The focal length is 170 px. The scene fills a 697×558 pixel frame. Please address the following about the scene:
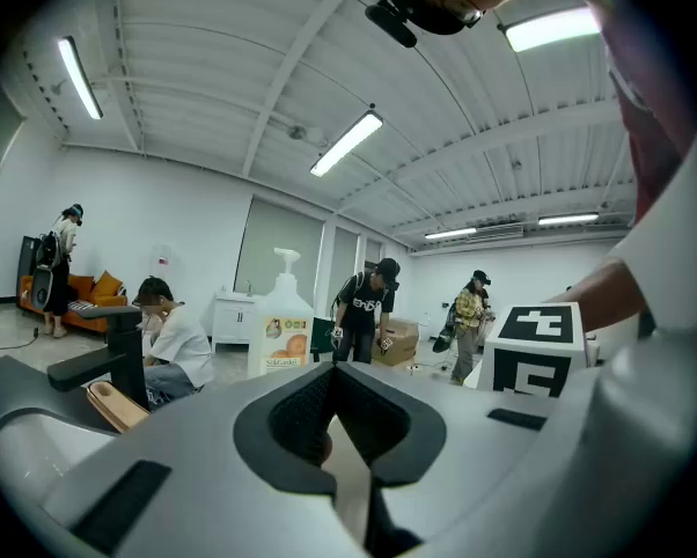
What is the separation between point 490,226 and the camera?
10.143 feet

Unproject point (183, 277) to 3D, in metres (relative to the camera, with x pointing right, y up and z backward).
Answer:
(-2.341, 0.013, -1.888)

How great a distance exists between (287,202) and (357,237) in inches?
70.80

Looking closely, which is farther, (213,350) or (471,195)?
(471,195)

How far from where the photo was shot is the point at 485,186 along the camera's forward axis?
2.165m

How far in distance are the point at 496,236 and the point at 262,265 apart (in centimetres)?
475.1

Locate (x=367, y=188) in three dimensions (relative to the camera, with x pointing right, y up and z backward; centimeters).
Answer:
(33.1, 150.6, -269.2)

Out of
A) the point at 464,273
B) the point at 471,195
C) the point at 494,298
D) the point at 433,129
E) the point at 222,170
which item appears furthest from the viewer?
the point at 464,273

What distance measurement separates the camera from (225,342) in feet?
6.164

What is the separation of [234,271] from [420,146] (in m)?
3.129

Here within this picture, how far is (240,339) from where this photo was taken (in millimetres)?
2012

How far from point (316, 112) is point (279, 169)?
1.241 meters

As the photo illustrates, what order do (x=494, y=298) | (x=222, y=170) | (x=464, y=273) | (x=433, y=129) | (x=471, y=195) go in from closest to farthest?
(x=433, y=129) → (x=222, y=170) → (x=471, y=195) → (x=494, y=298) → (x=464, y=273)

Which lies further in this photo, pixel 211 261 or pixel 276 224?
pixel 276 224

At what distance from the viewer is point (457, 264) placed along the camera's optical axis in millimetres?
4172

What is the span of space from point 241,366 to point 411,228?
4075 mm

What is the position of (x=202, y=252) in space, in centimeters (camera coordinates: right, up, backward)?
(-215.1, 38.0, -206.7)

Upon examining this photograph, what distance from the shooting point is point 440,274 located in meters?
4.514

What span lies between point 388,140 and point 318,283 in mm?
2602

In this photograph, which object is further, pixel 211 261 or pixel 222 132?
pixel 211 261

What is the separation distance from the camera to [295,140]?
1.781 meters

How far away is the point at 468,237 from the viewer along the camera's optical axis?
3737 mm

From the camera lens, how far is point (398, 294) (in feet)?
16.133
